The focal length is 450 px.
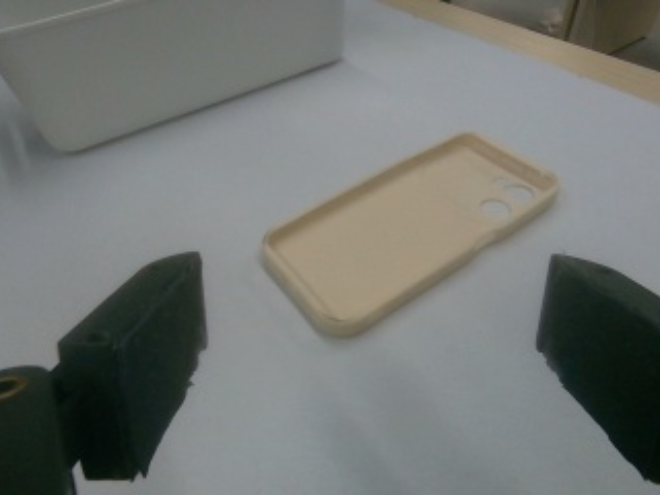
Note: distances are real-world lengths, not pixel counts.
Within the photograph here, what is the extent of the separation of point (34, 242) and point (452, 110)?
30.2 centimetres

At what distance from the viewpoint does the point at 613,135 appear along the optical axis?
30.6 centimetres

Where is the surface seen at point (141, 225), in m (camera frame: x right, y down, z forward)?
(-0.117, -0.013, 0.278)

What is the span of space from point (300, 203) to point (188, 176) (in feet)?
0.28

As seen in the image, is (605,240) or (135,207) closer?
(605,240)

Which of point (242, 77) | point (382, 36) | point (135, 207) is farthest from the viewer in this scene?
point (382, 36)

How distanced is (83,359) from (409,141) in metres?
0.29

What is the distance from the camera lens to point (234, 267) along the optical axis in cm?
24.9

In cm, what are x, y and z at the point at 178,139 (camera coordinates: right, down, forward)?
(-11.6, -8.3, 34.4)

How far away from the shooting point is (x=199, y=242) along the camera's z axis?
0.869ft

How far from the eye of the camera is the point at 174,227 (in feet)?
0.90

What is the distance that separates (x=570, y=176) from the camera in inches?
10.98

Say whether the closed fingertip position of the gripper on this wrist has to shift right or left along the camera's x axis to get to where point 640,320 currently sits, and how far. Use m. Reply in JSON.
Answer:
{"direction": "right", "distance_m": 0.041}

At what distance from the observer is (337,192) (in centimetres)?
27.2

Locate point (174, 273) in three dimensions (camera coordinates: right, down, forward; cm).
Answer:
(-2.9, 0.5, 8.5)

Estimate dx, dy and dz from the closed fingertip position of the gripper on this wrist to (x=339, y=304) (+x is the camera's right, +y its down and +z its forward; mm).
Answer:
(-4, 22, 113)

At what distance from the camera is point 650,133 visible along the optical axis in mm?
304

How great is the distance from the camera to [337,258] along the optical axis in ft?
0.80

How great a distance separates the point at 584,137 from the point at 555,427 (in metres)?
0.21

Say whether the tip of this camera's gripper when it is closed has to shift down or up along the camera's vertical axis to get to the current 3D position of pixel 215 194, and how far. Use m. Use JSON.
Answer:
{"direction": "up", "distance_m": 0.041}

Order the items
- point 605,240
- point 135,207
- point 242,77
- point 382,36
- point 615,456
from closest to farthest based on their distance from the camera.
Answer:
point 615,456
point 605,240
point 135,207
point 242,77
point 382,36

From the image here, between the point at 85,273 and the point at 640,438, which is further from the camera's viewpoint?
the point at 85,273

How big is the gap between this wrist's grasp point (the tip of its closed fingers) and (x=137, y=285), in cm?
5.4

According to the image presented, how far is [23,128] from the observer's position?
373mm

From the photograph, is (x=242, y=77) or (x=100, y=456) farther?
(x=242, y=77)

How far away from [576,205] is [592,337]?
207mm

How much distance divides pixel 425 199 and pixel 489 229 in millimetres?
45
